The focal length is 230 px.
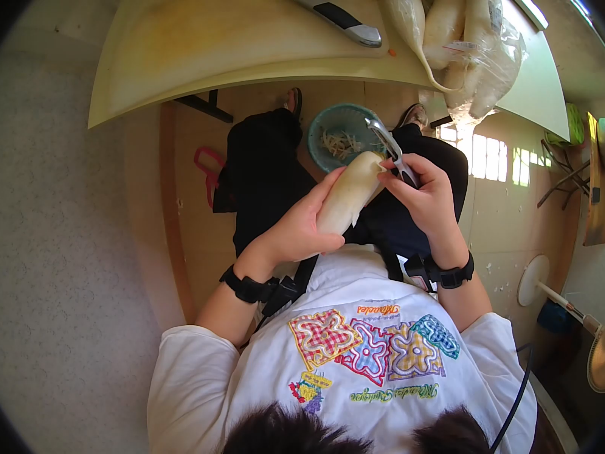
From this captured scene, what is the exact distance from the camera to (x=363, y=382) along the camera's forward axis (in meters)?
0.185

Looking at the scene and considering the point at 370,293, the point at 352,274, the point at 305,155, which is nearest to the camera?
the point at 370,293

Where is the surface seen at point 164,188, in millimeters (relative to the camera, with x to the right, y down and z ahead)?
(-656, -181, 949)

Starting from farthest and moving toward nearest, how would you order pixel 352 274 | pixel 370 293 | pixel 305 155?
pixel 305 155 → pixel 352 274 → pixel 370 293

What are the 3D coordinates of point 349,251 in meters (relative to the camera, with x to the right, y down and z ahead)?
(0.081, 0.042, 0.388)

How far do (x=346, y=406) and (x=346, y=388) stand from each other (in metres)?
0.019

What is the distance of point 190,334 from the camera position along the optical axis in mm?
265

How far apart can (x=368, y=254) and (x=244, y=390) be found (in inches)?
11.22

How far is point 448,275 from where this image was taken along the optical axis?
0.274 meters

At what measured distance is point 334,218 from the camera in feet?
0.972

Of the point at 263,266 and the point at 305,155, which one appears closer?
the point at 263,266

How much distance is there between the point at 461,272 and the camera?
0.858 ft

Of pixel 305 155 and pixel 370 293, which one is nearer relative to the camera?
pixel 370 293

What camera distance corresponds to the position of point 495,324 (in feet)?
0.753

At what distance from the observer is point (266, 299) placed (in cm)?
34.0

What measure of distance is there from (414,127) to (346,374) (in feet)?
3.114

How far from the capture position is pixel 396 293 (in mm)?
308

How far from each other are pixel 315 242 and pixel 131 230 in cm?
86.5

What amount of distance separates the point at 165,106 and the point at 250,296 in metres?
1.063

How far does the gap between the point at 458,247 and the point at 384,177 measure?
0.460 feet

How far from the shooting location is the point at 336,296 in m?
0.306

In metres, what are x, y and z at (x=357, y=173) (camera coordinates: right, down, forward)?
(0.070, -0.069, 0.285)
